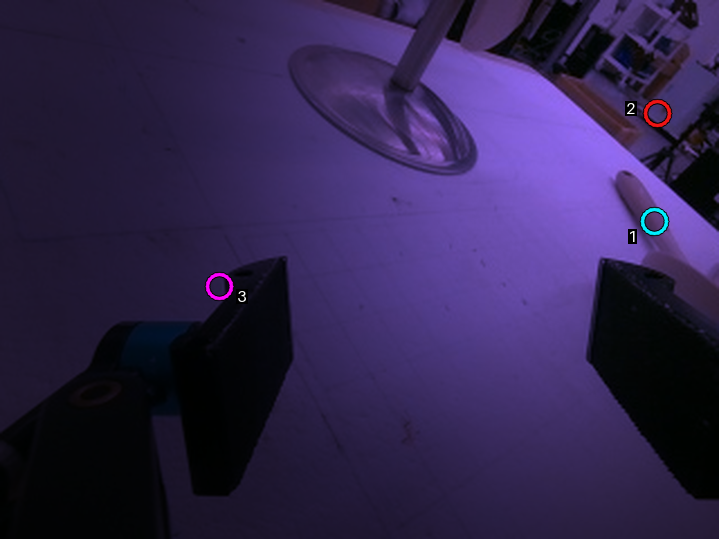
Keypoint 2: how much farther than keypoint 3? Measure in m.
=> 3.364
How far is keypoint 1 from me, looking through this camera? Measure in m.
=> 0.415
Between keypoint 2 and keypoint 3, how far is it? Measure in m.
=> 4.260
